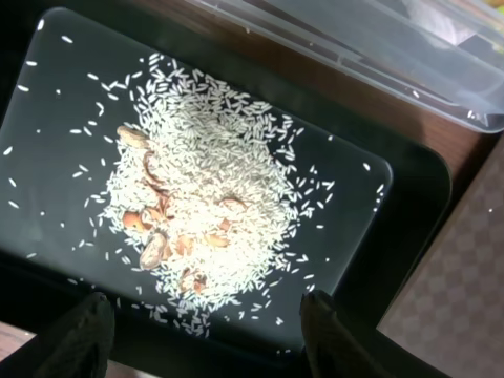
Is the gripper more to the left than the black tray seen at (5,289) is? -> no
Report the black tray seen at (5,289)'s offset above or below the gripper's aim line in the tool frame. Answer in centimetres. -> The gripper should go 7.8 centimetres down.
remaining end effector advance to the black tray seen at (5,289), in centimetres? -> 9.3 centimetres or so.
